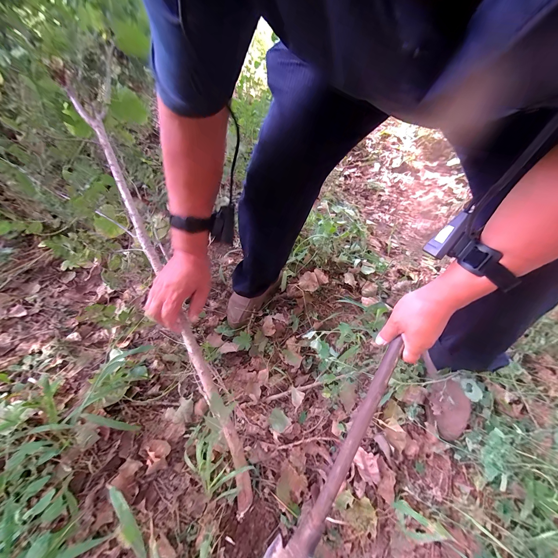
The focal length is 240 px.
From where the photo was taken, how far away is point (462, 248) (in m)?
0.33

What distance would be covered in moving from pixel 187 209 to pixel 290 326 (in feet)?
1.55

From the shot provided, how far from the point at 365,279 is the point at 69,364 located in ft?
2.91

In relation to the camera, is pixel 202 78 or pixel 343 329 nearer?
pixel 202 78

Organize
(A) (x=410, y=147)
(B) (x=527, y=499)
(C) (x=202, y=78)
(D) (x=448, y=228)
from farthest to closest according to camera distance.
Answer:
(A) (x=410, y=147) → (B) (x=527, y=499) → (D) (x=448, y=228) → (C) (x=202, y=78)

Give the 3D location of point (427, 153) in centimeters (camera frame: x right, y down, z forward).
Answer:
(123.3, -104.4, 202.5)

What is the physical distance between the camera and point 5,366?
598 millimetres

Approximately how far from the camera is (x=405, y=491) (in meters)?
0.51

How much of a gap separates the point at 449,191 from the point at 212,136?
1.83 meters

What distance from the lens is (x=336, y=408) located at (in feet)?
1.96

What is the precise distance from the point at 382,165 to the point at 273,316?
5.711 ft

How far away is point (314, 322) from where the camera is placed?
28.81 inches

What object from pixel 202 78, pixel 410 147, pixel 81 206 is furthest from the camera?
pixel 410 147

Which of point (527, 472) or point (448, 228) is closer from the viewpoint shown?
point (448, 228)

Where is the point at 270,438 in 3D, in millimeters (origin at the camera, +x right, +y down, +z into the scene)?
(-19, 363, 556)

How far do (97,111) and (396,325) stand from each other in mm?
669

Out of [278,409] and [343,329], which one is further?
[343,329]

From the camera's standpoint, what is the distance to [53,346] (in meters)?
0.64

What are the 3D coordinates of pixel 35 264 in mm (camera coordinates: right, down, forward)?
(-799, -49, 798)

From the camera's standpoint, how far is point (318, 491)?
501 millimetres

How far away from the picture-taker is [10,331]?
0.65m

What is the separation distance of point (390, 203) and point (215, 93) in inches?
66.44

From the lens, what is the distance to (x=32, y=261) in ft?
2.62
